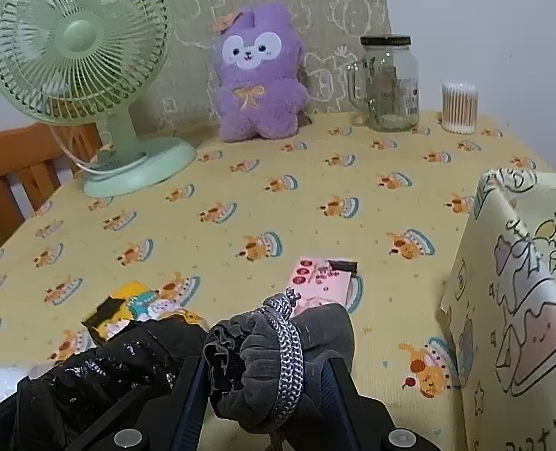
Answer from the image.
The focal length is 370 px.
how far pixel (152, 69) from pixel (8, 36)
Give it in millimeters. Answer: approx 182mm
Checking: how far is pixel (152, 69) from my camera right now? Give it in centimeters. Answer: Maybe 39.9cm.
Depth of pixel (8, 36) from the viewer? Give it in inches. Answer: 11.3in from the camera.
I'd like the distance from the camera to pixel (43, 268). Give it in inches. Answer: It's roughly 12.7in from the lens.
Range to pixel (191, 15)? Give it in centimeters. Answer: The depth is 54.7cm.
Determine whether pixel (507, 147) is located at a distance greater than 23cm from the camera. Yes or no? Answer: Yes
